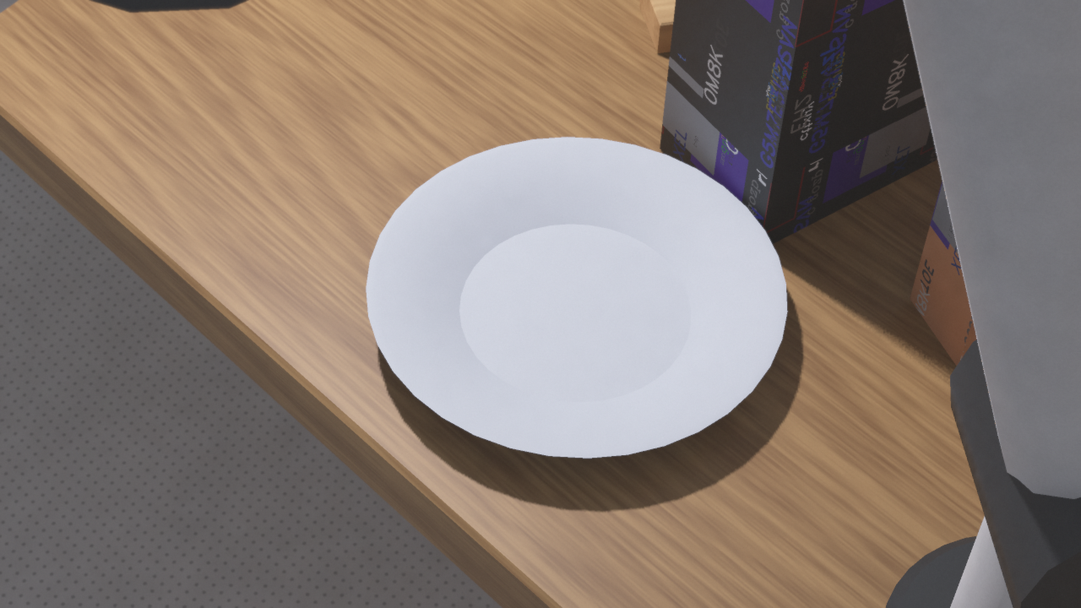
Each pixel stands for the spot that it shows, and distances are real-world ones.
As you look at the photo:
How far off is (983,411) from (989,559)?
4.6 cm

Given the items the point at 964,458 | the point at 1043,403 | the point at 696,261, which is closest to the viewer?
the point at 1043,403

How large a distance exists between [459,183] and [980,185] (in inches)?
13.58

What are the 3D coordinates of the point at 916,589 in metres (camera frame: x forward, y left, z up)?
(0.558, -0.112, -0.085)

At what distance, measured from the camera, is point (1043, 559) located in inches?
17.53

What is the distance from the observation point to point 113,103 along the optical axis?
0.73 m

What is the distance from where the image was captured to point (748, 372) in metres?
0.63

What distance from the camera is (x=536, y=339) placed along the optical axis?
65.6 centimetres

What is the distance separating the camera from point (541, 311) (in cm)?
66.5

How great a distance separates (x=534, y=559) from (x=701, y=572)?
0.177ft

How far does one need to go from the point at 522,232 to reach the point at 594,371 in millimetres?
69

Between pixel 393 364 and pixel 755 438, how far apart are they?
126mm

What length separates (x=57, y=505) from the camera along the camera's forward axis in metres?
1.42

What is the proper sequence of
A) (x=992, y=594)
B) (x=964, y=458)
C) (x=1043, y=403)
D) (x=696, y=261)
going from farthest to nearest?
(x=696, y=261) → (x=964, y=458) → (x=992, y=594) → (x=1043, y=403)

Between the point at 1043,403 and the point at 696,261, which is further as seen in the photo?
the point at 696,261

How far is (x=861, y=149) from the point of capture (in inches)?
26.94

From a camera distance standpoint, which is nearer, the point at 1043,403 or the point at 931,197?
the point at 1043,403

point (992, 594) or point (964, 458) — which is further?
point (964, 458)

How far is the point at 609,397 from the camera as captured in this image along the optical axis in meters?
0.64

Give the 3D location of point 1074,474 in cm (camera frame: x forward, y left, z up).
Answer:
(43.6, -12.5, -4.0)

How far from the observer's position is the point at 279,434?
4.815ft

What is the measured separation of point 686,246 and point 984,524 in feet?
0.67

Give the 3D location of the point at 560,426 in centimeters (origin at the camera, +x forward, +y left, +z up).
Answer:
(62.2, -0.7, -4.1)
